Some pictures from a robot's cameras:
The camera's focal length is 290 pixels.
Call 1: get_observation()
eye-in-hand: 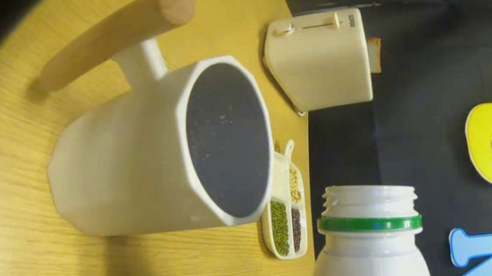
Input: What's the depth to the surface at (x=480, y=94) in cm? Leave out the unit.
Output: 57.2
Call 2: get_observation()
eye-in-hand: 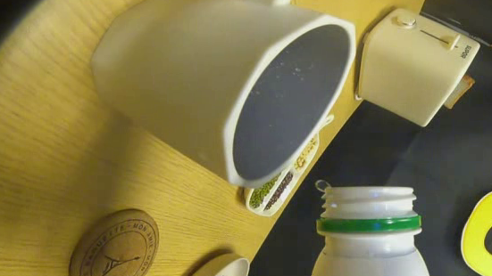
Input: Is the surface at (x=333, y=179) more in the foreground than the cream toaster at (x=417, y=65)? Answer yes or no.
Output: no
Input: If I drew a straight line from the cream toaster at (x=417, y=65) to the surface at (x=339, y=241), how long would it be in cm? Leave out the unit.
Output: 34.4
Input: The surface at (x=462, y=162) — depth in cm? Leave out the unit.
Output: 55.2
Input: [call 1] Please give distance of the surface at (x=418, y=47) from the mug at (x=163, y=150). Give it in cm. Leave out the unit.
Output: 81.2
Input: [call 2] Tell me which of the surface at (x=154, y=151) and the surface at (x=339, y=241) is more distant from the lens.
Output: surface at (x=154, y=151)
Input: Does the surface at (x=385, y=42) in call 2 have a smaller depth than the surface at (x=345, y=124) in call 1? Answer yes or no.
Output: yes
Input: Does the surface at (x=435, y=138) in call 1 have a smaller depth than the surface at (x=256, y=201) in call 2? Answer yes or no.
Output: no
